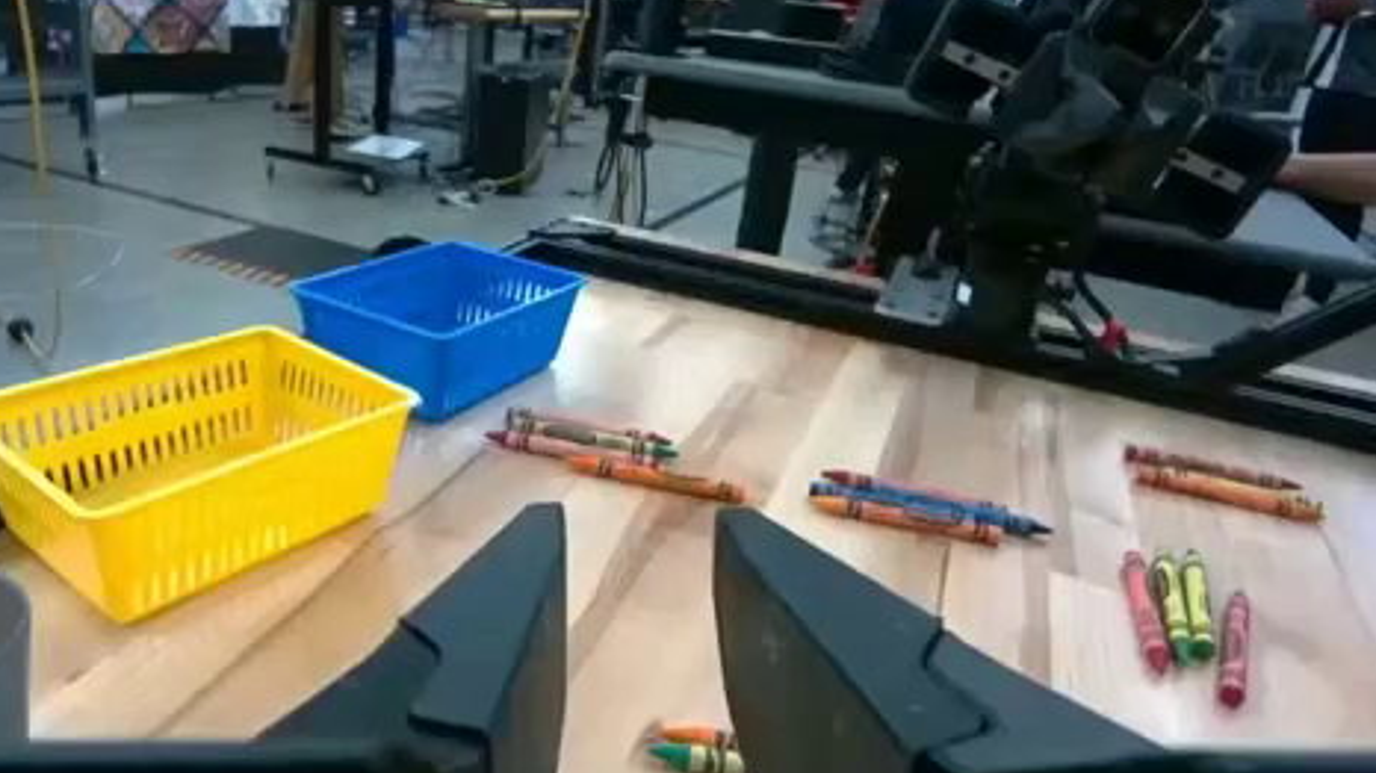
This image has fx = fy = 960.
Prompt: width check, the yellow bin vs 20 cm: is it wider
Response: No.

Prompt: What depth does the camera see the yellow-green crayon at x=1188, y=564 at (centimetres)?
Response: ~44.7 cm.

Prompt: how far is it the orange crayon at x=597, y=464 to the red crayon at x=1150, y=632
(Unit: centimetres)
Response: ~25.3 cm.

